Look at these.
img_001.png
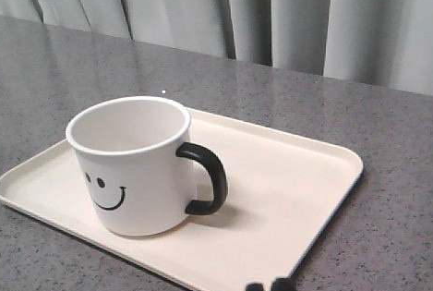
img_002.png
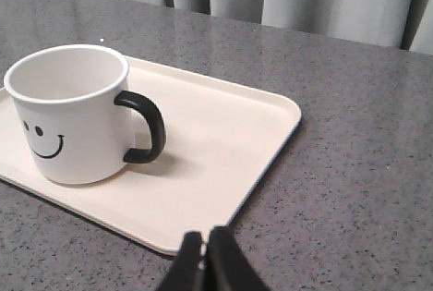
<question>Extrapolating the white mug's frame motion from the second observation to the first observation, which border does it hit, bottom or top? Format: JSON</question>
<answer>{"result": "bottom"}</answer>
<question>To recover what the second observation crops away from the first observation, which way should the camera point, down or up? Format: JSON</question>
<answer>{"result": "up"}</answer>
